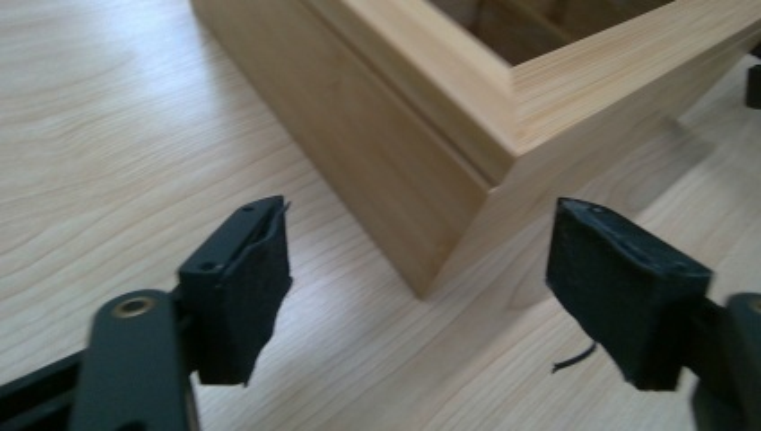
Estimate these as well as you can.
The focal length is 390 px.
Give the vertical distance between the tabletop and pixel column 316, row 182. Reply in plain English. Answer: It's 0.0 cm up.
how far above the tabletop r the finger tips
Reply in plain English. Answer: The tips are 5.2 cm up.
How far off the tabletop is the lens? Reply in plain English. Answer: It's 14.9 cm up.
